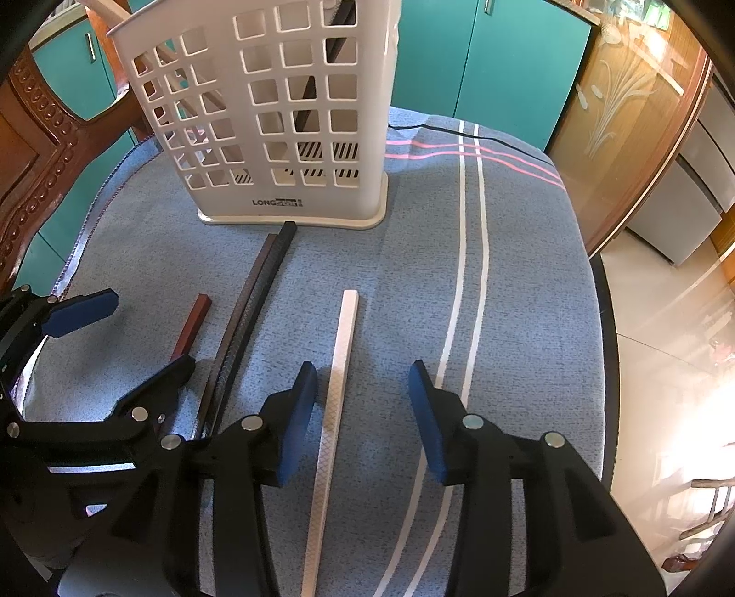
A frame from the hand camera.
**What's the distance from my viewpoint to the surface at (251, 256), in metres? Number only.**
0.162

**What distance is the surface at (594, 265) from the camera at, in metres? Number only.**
0.750

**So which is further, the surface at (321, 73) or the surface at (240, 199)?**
surface at (240, 199)

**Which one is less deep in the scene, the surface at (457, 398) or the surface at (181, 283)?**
surface at (457, 398)

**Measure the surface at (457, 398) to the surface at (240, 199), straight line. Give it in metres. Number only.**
0.164

